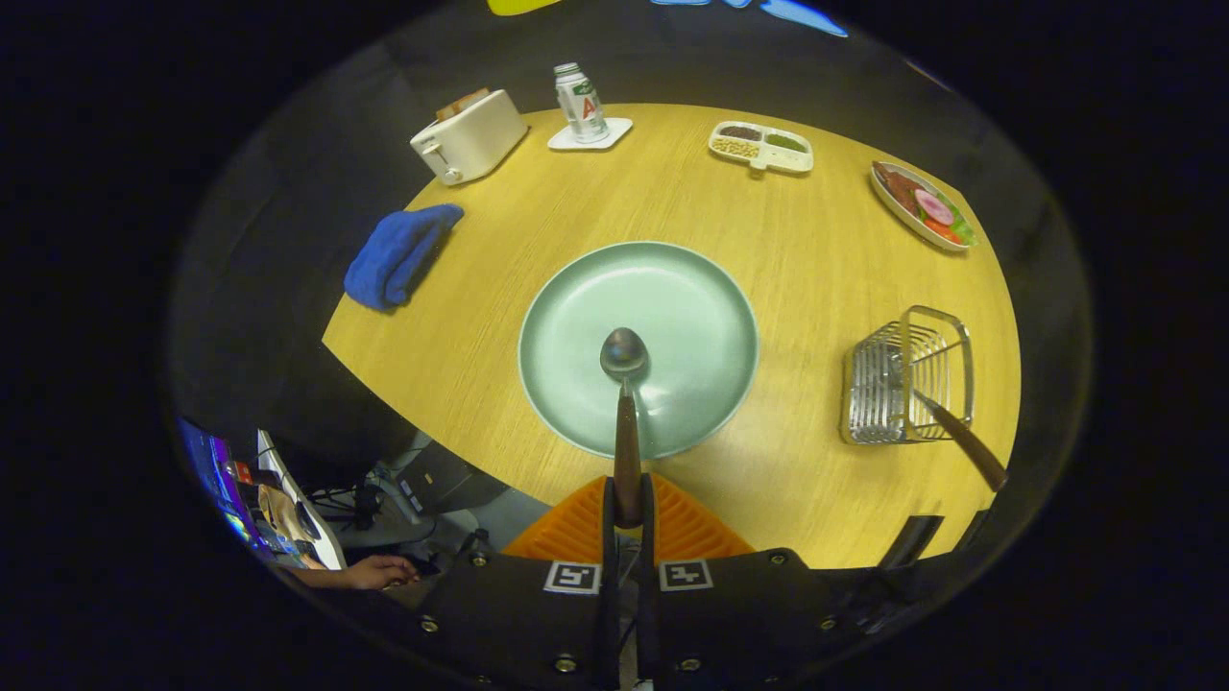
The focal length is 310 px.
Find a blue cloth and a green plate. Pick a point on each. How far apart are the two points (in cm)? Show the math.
Blue cloth: pixel (407, 233), depth ≈ 32.9 cm
Green plate: pixel (641, 286), depth ≈ 29.5 cm
Offset across the image ≈ 34.0 cm
Depth offset = 32.9 − 29.5 = 3.4 cm
Distance = √(offset across the image² + depth offset²) = √(34.0² + 3.4²) = 34.2 cm
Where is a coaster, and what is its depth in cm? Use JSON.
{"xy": [561, 142], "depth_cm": 42.4}
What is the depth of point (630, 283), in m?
0.30
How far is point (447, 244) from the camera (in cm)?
39.6
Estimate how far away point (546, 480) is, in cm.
25.5
